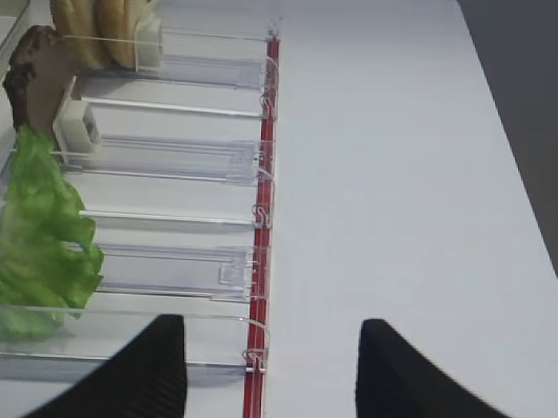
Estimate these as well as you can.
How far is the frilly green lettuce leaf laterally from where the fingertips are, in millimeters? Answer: Left by 122mm.
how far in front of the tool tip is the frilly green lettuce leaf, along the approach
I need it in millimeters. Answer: 142mm.
